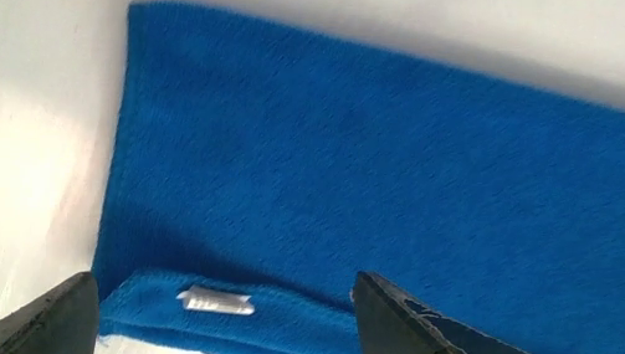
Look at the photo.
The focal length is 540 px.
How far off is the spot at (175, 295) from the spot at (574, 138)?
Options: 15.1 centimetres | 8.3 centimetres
15.1 centimetres
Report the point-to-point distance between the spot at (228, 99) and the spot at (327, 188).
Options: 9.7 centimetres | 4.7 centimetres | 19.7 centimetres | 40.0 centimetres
4.7 centimetres
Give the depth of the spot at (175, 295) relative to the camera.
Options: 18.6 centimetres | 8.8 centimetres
18.6 centimetres
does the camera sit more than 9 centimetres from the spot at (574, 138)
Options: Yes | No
Yes
